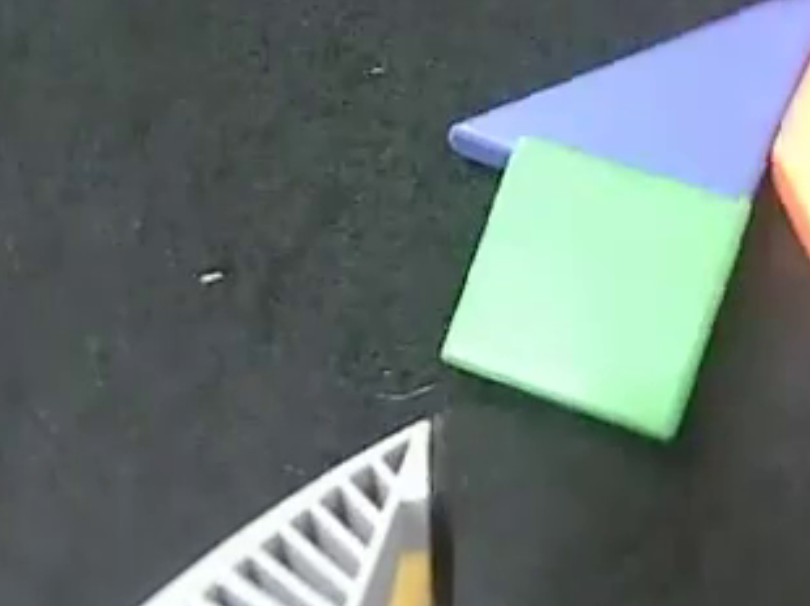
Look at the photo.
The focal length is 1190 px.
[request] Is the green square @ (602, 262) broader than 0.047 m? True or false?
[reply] false
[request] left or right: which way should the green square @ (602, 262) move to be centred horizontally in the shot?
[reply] left
